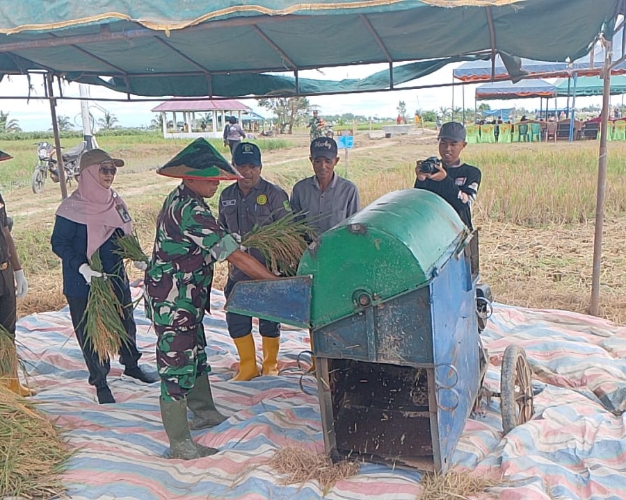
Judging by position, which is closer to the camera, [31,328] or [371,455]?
[371,455]

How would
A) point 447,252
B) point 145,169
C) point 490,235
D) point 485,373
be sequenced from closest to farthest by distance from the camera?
point 447,252 < point 485,373 < point 490,235 < point 145,169

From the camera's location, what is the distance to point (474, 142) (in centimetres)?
2370

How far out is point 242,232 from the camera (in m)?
3.95

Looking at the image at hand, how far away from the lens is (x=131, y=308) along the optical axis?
3844mm

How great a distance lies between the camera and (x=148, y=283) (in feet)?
9.41

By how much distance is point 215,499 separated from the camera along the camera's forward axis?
8.52 feet

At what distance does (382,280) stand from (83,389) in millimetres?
2438

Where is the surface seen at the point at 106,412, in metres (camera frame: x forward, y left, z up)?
(3.49, 1.22, -0.96)

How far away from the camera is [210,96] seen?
5.73 m

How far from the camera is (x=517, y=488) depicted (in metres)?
2.50

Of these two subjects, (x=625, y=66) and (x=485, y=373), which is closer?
(x=485, y=373)

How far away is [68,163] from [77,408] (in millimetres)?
11915

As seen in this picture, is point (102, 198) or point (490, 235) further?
point (490, 235)

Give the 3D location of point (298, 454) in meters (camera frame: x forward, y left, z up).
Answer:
(2.82, 0.07, -0.98)

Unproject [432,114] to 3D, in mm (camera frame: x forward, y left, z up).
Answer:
(48125, -9750, 10993)

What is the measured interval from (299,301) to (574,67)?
4418 mm

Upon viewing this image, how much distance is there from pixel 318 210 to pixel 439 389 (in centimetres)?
186

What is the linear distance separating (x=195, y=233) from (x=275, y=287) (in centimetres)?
47

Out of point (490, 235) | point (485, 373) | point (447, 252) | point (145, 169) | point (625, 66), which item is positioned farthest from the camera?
point (145, 169)

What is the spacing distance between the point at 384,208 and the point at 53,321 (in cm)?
370

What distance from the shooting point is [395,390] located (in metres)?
3.25

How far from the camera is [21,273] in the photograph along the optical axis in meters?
3.95
